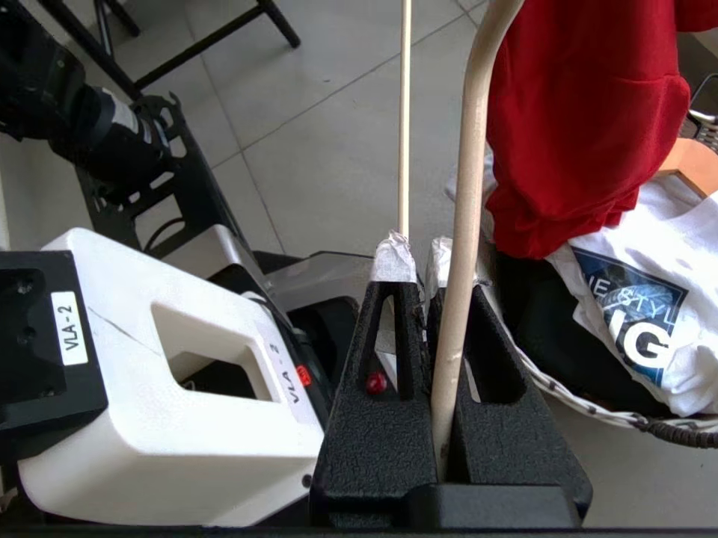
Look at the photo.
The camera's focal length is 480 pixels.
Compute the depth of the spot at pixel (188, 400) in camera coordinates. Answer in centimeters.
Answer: Around 28.6 centimeters
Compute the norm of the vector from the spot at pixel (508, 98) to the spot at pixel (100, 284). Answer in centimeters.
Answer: Around 31.1 centimeters
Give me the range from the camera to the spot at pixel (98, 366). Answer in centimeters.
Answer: Around 23.6 centimeters
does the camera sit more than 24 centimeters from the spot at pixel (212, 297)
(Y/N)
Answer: Y
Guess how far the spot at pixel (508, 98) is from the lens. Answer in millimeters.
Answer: Around 372 millimeters
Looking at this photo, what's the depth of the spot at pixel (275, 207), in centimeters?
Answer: Around 112.3 centimeters
